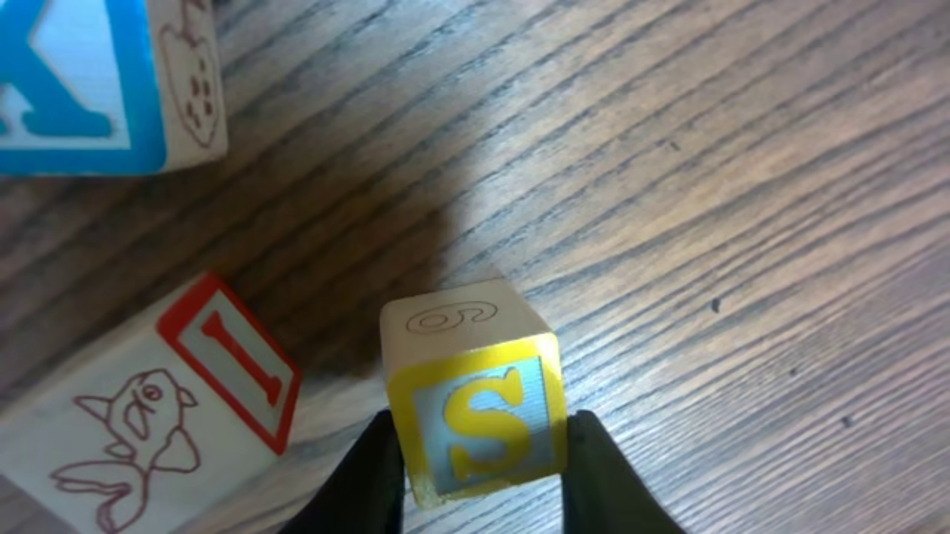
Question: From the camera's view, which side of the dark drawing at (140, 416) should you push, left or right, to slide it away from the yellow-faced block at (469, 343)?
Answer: right

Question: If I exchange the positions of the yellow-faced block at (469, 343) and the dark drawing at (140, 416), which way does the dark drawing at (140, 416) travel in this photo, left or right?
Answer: right

